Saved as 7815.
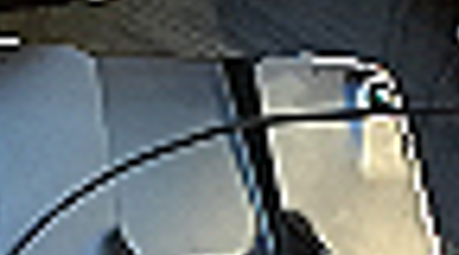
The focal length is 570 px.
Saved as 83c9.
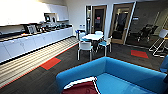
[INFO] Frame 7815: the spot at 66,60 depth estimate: 55.3 cm.
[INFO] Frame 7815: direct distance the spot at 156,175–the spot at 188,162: 4.5 cm.
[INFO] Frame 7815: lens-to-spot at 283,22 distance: 112.0 cm.
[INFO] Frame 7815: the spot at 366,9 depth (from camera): 124.1 cm.
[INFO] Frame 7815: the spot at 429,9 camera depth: 133.9 cm.
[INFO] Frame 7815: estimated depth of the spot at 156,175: 60.0 cm.
